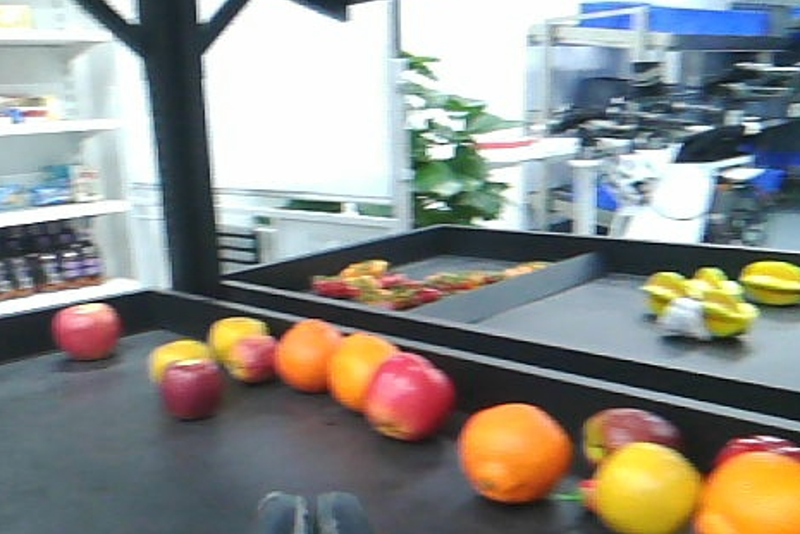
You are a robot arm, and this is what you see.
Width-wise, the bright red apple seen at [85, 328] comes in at 0.10m.
